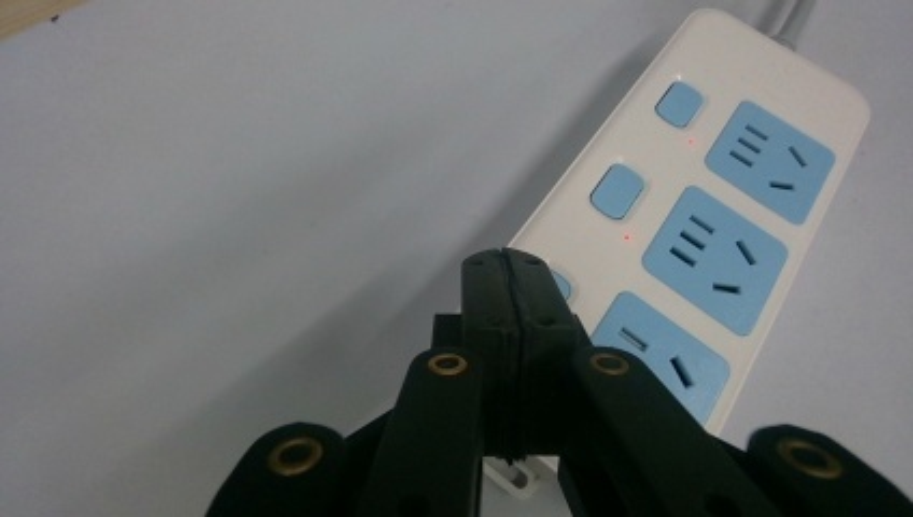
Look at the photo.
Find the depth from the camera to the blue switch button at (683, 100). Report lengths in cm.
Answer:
15.1 cm.
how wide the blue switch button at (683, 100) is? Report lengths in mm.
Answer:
11 mm.
